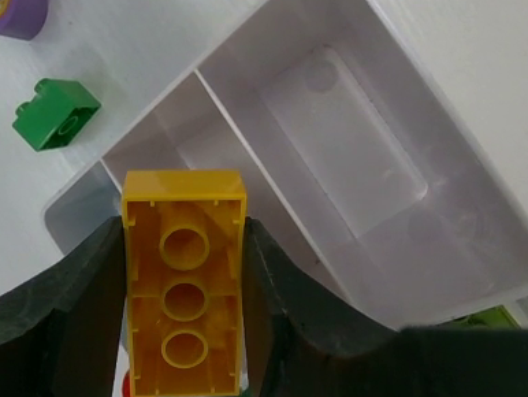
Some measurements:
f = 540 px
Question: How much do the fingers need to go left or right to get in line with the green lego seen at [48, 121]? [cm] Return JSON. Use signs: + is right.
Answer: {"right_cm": -7.0}

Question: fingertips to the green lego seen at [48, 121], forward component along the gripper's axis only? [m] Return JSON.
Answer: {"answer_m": 0.100}

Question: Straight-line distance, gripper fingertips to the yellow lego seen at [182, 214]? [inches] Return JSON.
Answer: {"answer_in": 0.6}

